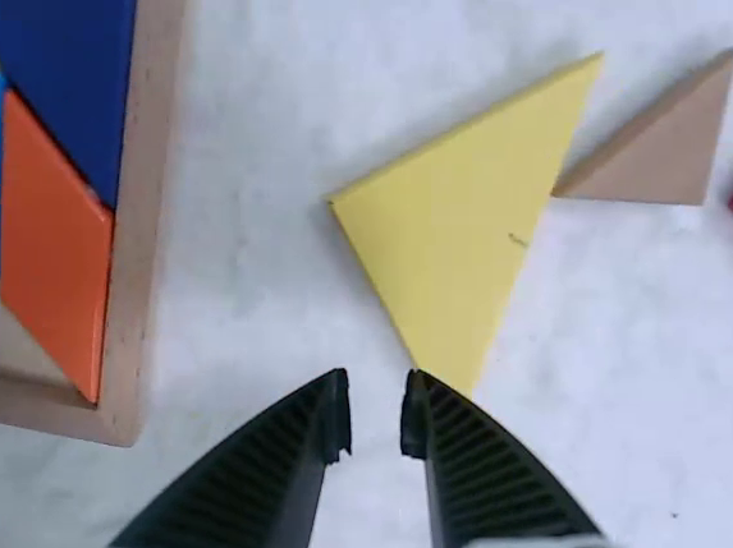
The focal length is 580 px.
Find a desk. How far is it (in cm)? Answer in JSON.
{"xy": [282, 78], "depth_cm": 13.1}
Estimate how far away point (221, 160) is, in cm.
13.7
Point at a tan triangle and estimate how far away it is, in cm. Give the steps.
Position in the image: (665, 146)
Edges: (637, 114), (705, 197)
Size in the image = √((705 - 637)² + (197 - 114)²) = 107 px
Physical size ≈ 2.4 cm
Distance = focal length · physical size / size in the image = 580 · 2.4 / 107 = 13.0 cm
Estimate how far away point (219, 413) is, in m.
0.156
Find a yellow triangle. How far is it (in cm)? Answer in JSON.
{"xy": [473, 242], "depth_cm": 13.5}
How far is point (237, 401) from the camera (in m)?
0.155
